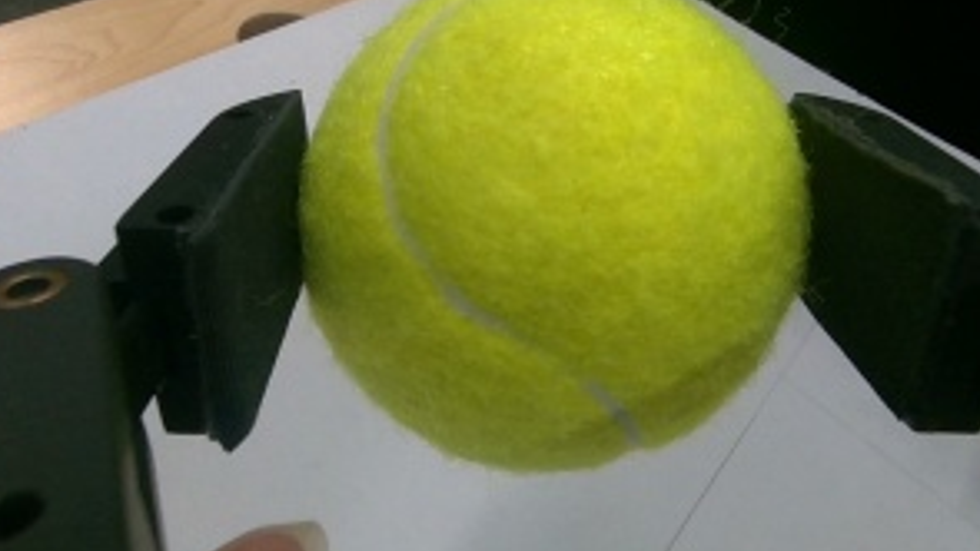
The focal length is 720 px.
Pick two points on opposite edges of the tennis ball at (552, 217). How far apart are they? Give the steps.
Real span ≈ 6.8 cm
Edges: (303, 217), (805, 217)
Apparent span = 805 − 303 = 502 px
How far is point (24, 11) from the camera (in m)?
1.405
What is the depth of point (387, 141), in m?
0.092
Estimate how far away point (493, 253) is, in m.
0.085
